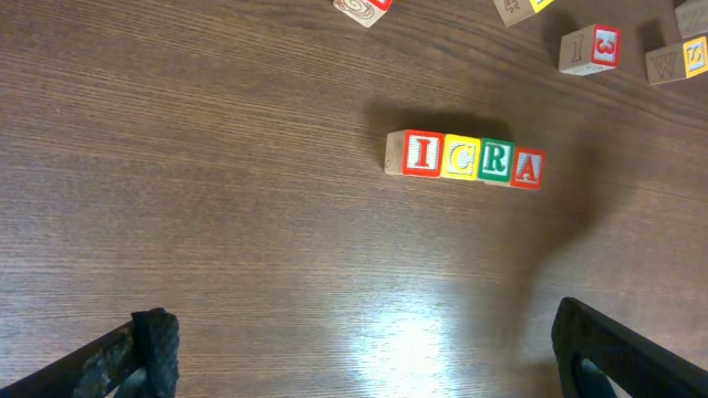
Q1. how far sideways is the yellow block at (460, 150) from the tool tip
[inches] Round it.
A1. right: 3 in

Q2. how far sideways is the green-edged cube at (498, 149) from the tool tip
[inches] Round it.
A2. right: 4 in

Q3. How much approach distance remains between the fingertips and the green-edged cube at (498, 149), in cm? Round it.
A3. approximately 18 cm

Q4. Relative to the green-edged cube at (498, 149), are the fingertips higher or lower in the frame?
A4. lower

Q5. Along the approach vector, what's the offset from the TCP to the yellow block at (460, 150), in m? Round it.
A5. approximately 0.17 m

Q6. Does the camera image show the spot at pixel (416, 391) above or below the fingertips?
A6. below

